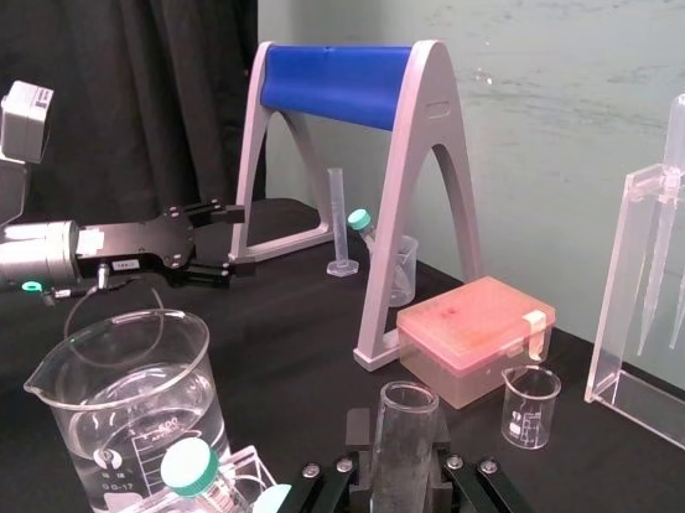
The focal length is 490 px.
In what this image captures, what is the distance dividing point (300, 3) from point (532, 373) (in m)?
1.114

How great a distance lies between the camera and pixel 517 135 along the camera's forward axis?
2.517 ft

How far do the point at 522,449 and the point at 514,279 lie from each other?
1.796 ft

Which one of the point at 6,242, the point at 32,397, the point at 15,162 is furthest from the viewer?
the point at 32,397

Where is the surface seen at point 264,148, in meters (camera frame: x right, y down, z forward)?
(-0.217, -0.304, 1.375)

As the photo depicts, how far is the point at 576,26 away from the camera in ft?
2.084

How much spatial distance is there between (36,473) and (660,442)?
45.6 cm

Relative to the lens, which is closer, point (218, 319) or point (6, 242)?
point (6, 242)

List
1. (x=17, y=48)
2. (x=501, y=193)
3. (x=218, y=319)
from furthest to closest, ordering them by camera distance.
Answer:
(x=17, y=48) → (x=501, y=193) → (x=218, y=319)

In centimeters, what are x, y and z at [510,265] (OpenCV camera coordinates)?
(30.0, 1.7, 85.6)

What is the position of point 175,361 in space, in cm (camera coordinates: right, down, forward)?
(-11.3, 7.1, 33.6)

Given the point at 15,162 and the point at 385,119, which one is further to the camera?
the point at 385,119

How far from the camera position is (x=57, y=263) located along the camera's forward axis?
16.15 inches

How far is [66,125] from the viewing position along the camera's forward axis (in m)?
1.133

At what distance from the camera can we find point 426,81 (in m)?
0.372

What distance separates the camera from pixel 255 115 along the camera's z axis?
0.597 metres

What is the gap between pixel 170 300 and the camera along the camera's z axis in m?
0.592

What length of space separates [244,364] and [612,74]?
0.579 m

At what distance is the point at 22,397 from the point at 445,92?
1.485 feet

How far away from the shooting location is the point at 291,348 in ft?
1.585

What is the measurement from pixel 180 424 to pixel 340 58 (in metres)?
0.350

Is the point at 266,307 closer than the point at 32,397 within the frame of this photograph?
No

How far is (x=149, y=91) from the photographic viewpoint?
1020mm
